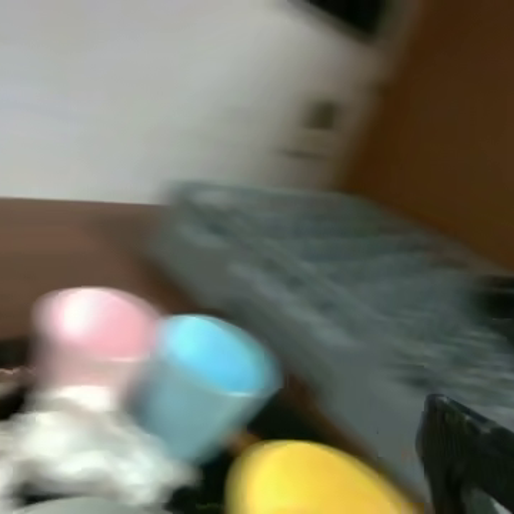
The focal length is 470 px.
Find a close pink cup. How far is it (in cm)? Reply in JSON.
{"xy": [96, 321], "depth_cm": 33.8}
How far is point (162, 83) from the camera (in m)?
0.697
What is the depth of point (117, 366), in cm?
27.8
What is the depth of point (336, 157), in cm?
107.3
